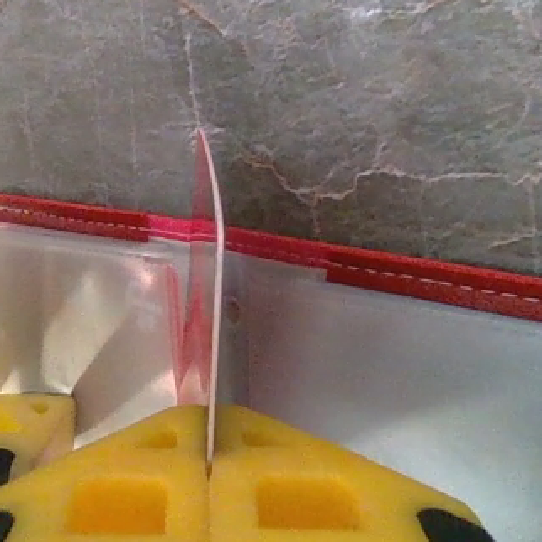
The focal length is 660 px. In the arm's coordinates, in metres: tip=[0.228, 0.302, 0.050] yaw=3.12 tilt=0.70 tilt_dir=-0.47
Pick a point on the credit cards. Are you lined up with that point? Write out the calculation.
Credit cards: pixel (202, 280)
Spot straight below the gripper: (305, 372)
Gap right in the image ≈ -0.021 m
Gap up in the image ≈ 0.013 m
Image right, in the arm's axes = (cos(yaw), sin(yaw)) = (cos(3.12), sin(3.12)) = (-1.000, 0.022)
Image up, in the arm's axes = (-sin(yaw), cos(yaw)) = (-0.022, -1.000)
Move = gap right × image right + gap up × image up = -0.021 × (-1.000, 0.022) + 0.013 × (-0.022, -1.000) = (0.021, -0.013) m
New position = tip + move = (0.228, 0.302) + (0.021, -0.013) = (0.249, 0.289) m
Length of the move = √(0.021² + (-0.013)²) = 0.025 m
Lined up (within 0.02 m)? 0.025 ≥ 0.02, so no
